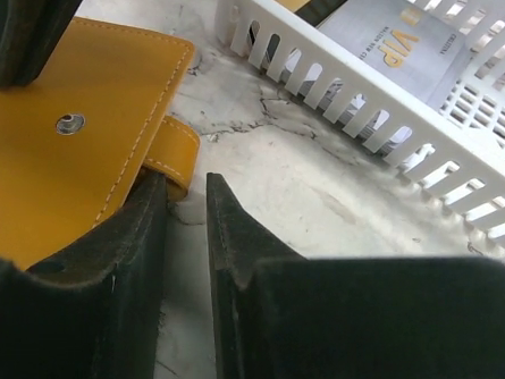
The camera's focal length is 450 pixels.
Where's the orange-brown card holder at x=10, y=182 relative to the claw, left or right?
left
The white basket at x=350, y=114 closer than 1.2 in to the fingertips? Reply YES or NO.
NO
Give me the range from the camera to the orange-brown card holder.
~4.8 in
